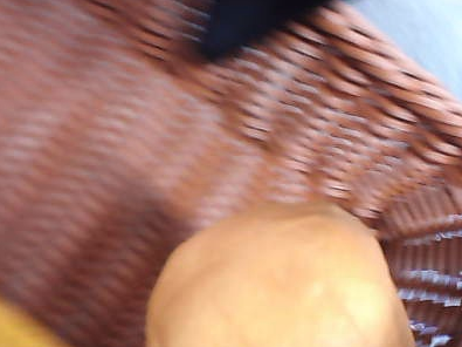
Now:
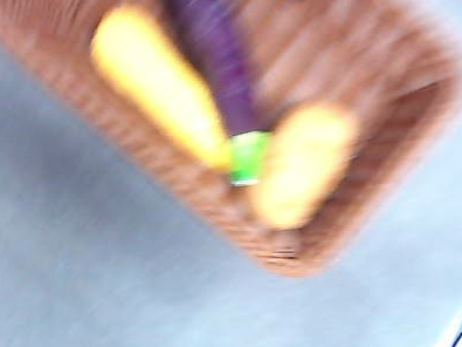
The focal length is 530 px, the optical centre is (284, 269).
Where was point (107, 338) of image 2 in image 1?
out of view
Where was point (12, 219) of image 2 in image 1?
out of view
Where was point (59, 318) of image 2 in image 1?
out of view
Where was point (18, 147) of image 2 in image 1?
out of view
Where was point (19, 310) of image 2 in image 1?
out of view
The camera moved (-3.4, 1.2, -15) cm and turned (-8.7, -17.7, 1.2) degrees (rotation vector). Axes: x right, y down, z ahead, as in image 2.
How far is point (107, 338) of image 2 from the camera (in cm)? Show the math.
Match in image 1: out of view, so can't triangulate
Depth by eye ~ 40.9 cm
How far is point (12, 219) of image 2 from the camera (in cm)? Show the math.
Match in image 1: out of view, so can't triangulate
Depth by eye ~ 41.5 cm
